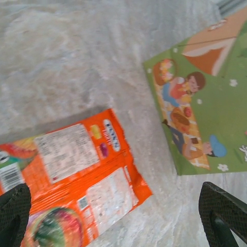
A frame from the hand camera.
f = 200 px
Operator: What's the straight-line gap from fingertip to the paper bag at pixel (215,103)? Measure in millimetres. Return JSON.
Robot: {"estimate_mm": 223}
